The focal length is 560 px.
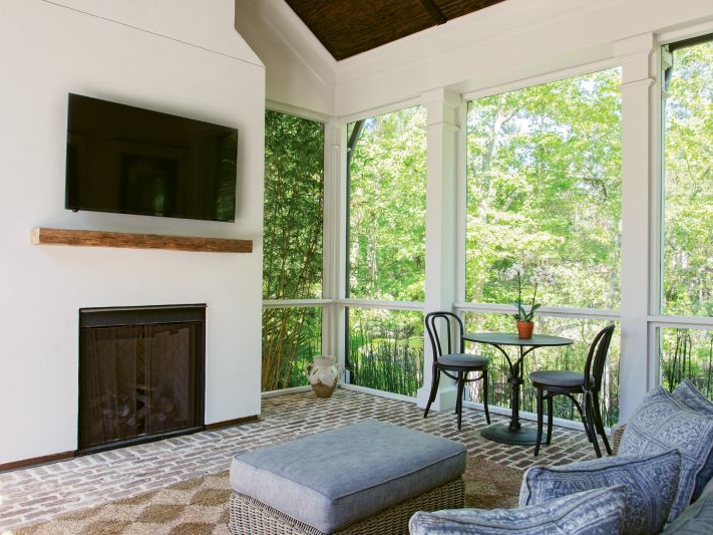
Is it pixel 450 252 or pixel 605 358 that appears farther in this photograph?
pixel 450 252

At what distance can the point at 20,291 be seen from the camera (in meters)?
3.41

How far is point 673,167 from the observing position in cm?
407

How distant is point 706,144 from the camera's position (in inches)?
155

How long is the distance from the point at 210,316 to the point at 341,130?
2821 mm

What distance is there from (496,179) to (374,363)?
2.23 meters

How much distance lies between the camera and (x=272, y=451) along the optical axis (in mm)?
2496

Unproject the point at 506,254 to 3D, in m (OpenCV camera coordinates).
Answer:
(1.34, -0.12, 5.02)

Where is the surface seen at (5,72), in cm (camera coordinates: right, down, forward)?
(-213, -118, 334)

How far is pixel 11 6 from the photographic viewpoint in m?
3.37

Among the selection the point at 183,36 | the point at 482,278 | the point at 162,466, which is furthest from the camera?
the point at 482,278

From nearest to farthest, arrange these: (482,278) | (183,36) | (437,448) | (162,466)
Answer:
(437,448) → (162,466) → (183,36) → (482,278)

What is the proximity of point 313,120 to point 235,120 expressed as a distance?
65.3 inches

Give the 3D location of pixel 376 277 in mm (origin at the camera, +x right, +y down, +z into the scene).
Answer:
(210, 106, 5930)

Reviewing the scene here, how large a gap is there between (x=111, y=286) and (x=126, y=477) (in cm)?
127

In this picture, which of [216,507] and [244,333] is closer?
[216,507]

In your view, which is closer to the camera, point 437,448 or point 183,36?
point 437,448

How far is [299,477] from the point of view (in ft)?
7.24

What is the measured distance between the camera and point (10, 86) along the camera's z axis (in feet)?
11.0

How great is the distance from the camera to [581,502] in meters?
0.94

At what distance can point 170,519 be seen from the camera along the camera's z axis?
2.71 meters

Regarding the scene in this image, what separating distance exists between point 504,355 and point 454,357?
18.4 inches

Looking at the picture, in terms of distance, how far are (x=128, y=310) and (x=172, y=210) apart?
31.2 inches
